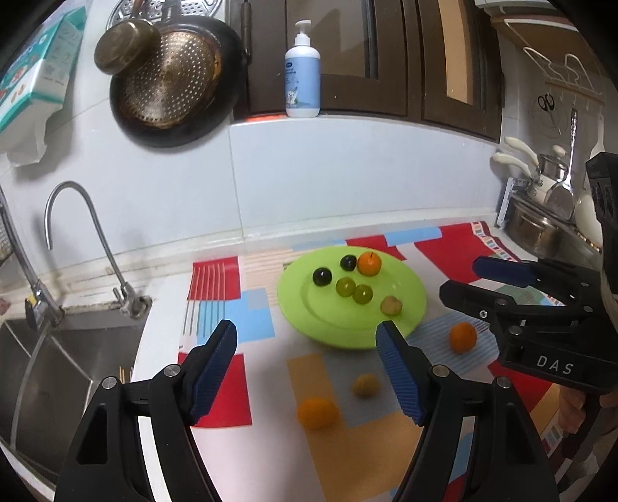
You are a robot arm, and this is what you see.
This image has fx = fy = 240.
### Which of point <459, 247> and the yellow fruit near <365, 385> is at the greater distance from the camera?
Point <459, 247>.

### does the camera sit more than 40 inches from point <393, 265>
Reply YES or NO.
NO

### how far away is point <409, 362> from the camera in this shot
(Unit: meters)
Close to 0.078 meters.

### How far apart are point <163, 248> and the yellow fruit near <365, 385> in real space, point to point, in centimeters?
Roughly 40.5 centimeters.

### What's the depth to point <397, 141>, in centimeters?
It's roughly 38.3 centimeters from the lens.

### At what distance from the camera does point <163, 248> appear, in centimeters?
About 39.0 centimeters.

